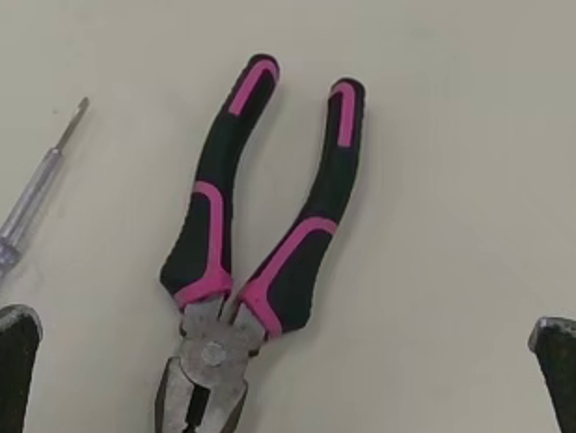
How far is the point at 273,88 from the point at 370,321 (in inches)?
3.55

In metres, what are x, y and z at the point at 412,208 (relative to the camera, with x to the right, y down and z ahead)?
(0.043, -0.003, 0.258)

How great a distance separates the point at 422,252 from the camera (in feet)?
0.823

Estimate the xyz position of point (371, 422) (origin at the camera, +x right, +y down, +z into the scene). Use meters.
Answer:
(0.026, 0.064, 0.225)

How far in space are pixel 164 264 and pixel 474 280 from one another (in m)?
0.104

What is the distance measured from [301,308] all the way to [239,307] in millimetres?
20

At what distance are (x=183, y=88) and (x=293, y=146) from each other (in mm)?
46

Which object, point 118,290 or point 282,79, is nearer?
point 118,290

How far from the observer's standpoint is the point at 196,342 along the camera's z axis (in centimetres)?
21.6

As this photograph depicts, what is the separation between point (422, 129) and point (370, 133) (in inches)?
0.77

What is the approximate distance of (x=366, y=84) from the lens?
27.8cm

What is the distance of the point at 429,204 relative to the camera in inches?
10.20

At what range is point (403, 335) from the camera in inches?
9.36

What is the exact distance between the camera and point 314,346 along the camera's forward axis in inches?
9.18

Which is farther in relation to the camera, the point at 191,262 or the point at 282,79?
the point at 282,79

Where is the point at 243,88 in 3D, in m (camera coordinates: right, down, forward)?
(-0.016, -0.044, 0.256)

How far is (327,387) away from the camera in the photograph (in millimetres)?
228

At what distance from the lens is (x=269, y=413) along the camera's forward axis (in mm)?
223

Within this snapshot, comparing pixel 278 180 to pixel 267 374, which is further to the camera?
pixel 278 180

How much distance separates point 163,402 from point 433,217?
0.113 meters

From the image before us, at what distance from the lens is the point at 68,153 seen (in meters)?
0.254
